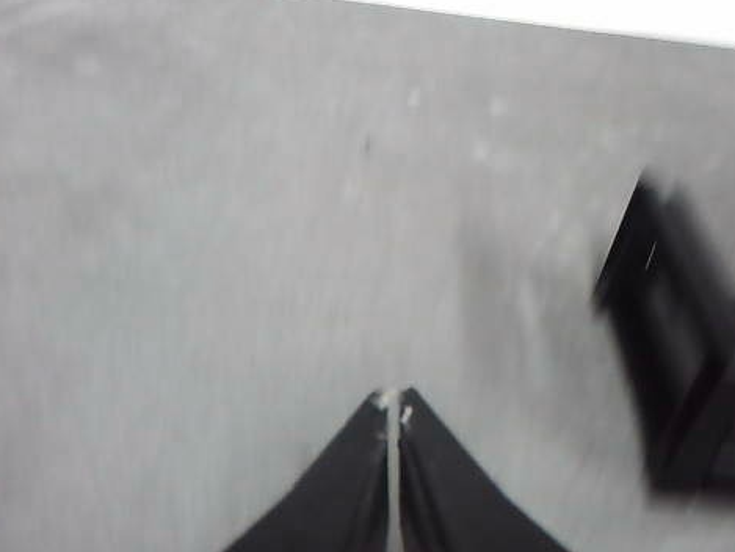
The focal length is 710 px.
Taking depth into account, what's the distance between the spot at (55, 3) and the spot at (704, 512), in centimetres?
approximately 61.7 centimetres
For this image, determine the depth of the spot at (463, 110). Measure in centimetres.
approximately 53.1 centimetres
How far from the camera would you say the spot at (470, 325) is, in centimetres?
approximately 35.0 centimetres
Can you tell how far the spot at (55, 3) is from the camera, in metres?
approximately 0.617 metres
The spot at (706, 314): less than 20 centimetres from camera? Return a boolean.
false
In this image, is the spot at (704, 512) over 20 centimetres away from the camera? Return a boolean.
true
